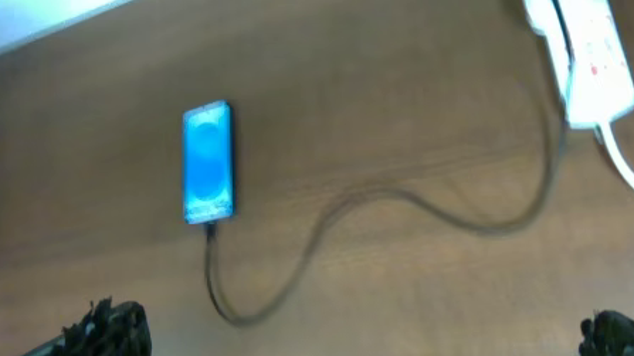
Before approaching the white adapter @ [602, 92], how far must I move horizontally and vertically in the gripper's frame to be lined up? 0.221 m to the right / 0.055 m down
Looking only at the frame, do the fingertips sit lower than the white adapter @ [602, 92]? yes
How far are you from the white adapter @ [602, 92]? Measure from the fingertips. 0.429 m
